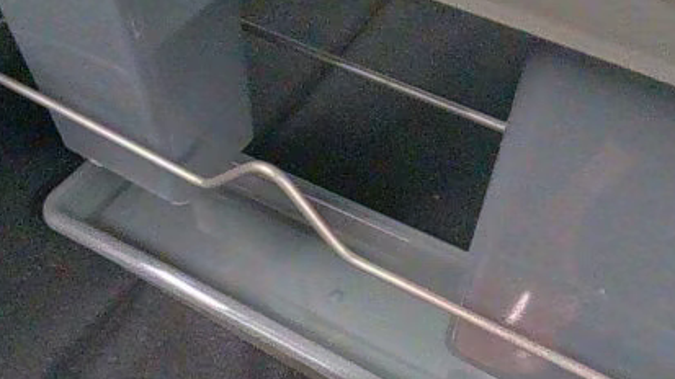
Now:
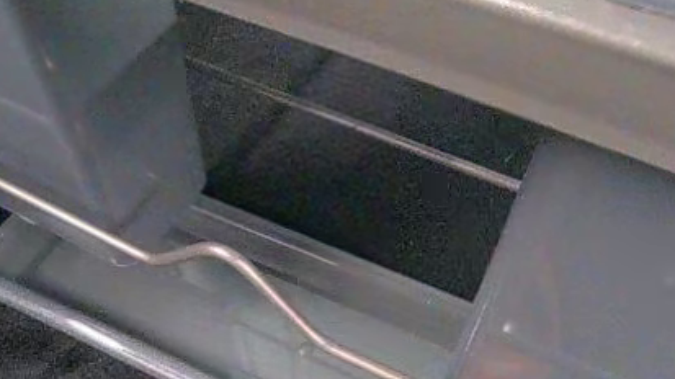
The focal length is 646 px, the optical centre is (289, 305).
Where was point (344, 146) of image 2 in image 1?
[377, 111]
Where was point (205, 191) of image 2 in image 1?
[248, 152]
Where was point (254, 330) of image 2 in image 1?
[294, 272]
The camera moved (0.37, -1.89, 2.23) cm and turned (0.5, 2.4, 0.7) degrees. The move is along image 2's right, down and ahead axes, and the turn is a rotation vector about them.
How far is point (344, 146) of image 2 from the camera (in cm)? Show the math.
Match in image 1: (377, 111)
Lens distortion: small
Corrected for the turn = (377, 111) rotated by (-0.5, -2.4, -0.7) degrees = (347, 117)
Disparity in y = 117 - 146 = -29 px
Pixels from centre = 117 - 305 = -188 px
Depth = (focal length * move down - pixels from centre * move ahead) / disparity = (646 * (-1.89) - (-188) * 2.23) / (-29) = (-1220.94 - (-419.24)) / (-29) = -801.7 / (-29) = 27.6 cm
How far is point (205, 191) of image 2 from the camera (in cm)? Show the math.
Match in image 1: (248, 152)
Lens distortion: small
Corrected for the turn = (248, 152) rotated by (-0.5, -2.4, -0.7) degrees = (219, 158)
Disparity in y = 158 - 191 = -33 px
Pixels from centre = 158 - 305 = -147 px
Depth = (focal length * move down - pixels from centre * move ahead) / disparity = (646 * (-1.89) - (-147) * 2.23) / (-33) = (-1220.94 - (-327.81)) / (-33) = -893.13 / (-33) = 27.1 cm
